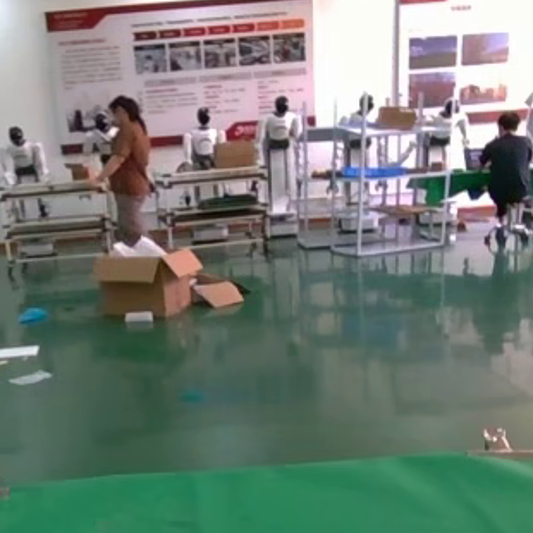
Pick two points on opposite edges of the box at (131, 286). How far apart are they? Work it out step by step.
Actual size: about 59.2 cm
Endpoints: (100, 289), (189, 281)
Size in the image = sqrt((189 - 100)^2 + (289 - 281)^2) = 89 px
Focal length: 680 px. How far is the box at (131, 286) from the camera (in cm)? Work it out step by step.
Distance from the camera = focal length * actual size / size in the image = 680 * 59.2 / 89 = 452.3 cm
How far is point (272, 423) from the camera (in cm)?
294.2
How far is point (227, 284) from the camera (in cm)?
487.1
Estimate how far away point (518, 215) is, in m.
6.307
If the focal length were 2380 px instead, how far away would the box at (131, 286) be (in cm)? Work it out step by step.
Distance from the camera = focal length * actual size / size in the image = 2380 * 59.2 / 89 = 1583.1 cm
